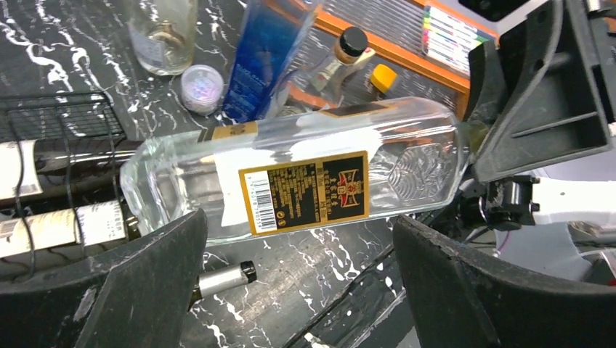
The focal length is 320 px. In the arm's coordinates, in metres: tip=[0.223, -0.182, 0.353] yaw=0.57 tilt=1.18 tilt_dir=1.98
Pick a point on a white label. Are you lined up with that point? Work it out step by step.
White label: pixel (30, 188)
Where the gripper would land if lowered vertically: (274, 223)
Gap right in the image ≈ -0.208 m
Gap up in the image ≈ 0.056 m
Image right, in the arm's axes = (cos(yaw), sin(yaw)) = (cos(0.57), sin(0.57)) = (0.842, 0.540)
Image up, in the arm's axes = (-sin(yaw), cos(yaw)) = (-0.540, 0.842)
Move = gap right * image right + gap up * image up = -0.208 * (0.842, 0.540) + 0.056 * (-0.540, 0.842) = (-0.205, -0.065) m
Target = tip + move = (0.223, -0.182) + (-0.205, -0.065) = (0.018, -0.247) m
Distance to move = sqrt((-0.205)^2 + (-0.065)^2) = 0.215 m
Lined up (within 0.02 m)? 0.215 >= 0.02, so no
